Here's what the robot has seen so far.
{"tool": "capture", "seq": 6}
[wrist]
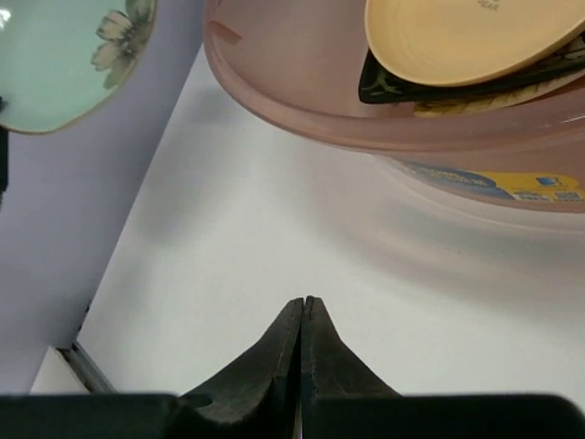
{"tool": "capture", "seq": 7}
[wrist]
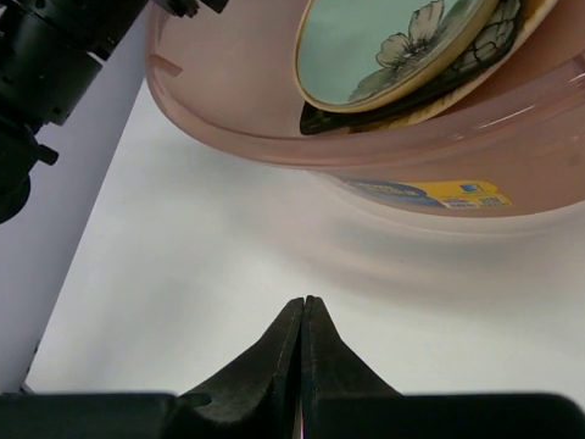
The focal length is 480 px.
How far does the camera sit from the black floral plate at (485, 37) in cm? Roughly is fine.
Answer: roughly 27 cm
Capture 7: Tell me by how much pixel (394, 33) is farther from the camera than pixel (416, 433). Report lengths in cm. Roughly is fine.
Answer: roughly 31 cm
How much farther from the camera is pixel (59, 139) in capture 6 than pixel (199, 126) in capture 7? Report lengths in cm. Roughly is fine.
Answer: 40 cm
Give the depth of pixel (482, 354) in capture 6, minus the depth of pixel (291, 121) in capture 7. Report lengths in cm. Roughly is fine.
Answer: -15 cm
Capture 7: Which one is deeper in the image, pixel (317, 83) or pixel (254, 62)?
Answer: pixel (254, 62)
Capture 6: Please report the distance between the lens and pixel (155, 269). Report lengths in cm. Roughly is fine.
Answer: roughly 61 cm
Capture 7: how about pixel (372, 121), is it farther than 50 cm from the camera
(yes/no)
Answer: no
